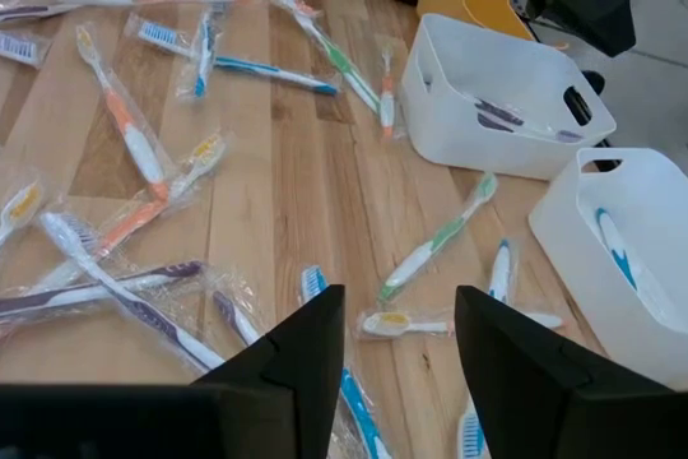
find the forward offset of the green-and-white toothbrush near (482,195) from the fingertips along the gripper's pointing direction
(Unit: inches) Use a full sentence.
Measured along the approach axis, the fingertips are short of the green-and-white toothbrush near (482,195) by 10.9 inches.
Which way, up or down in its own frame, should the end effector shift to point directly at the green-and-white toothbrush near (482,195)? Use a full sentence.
To aim directly at the green-and-white toothbrush near (482,195), the end effector must shift, in its own frame, down.
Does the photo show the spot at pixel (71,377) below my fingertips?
Yes.
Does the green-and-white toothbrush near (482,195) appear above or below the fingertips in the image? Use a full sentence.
In the image, the green-and-white toothbrush near (482,195) is above the fingertips.
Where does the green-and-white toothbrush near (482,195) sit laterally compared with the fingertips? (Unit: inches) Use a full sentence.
Relative to the jaws, the side-to-side position of the green-and-white toothbrush near (482,195) is 4.0 inches to the right.
